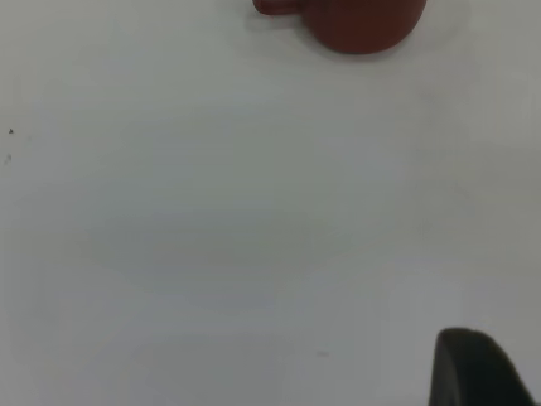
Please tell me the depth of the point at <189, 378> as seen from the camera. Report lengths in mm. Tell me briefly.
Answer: The camera is separated from the point at <189, 378> by 474 millimeters.
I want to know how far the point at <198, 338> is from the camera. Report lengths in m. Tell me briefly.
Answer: Seen from the camera, the point at <198, 338> lies at a depth of 0.485 meters.
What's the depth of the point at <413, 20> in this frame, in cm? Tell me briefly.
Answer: Measured from the camera, the point at <413, 20> is 57.2 centimeters away.
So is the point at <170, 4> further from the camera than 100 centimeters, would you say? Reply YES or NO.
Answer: NO.
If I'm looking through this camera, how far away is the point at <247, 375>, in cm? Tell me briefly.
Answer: The point at <247, 375> sits 47.6 centimeters from the camera.
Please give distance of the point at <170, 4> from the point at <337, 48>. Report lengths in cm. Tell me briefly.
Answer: Going straight from the point at <170, 4> to the point at <337, 48> covers 13.5 centimeters.
